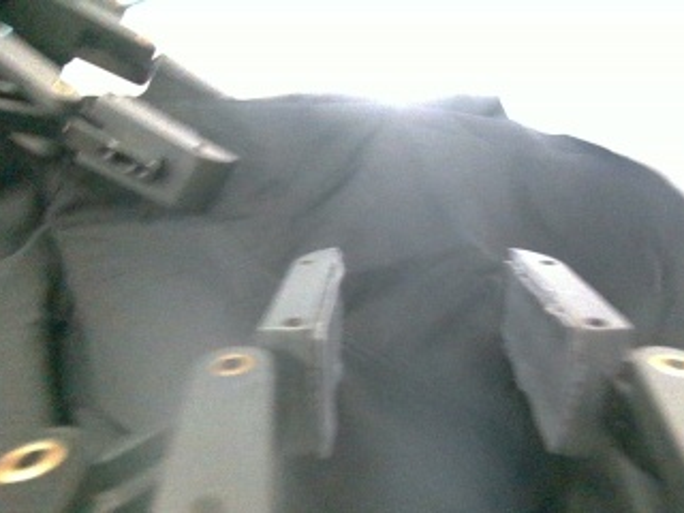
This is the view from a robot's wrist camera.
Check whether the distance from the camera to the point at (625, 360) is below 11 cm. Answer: Yes
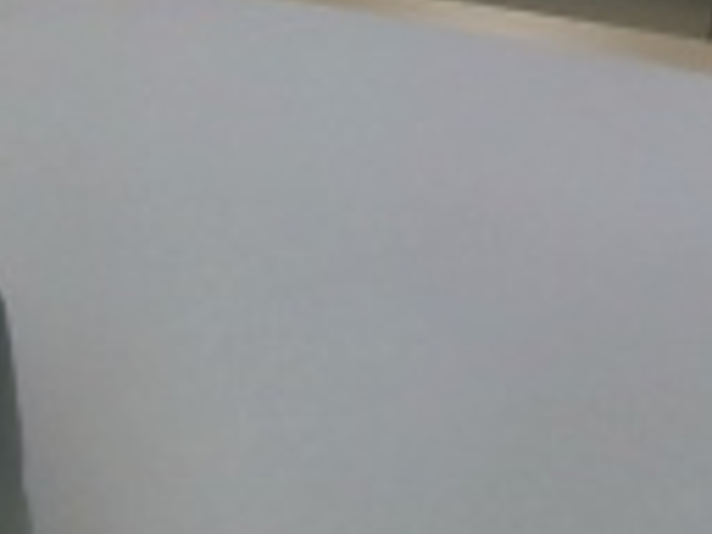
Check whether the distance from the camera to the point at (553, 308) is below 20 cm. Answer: No
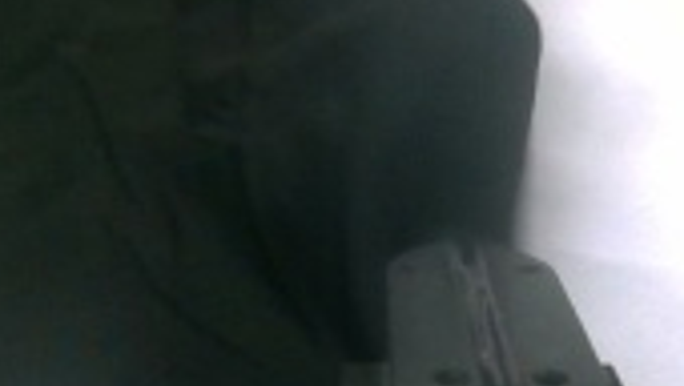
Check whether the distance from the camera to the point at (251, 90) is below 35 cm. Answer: Yes
